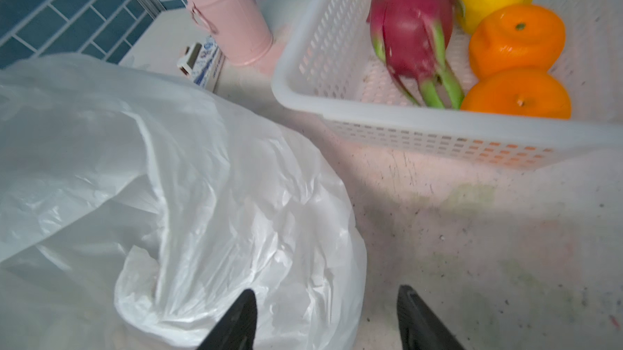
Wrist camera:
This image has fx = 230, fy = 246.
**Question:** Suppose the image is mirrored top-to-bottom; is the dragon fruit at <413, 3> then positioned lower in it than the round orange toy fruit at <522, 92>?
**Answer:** Yes

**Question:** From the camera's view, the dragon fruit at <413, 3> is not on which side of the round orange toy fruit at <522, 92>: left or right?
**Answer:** Right

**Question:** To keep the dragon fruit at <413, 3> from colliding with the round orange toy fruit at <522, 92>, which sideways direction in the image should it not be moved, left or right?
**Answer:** Right

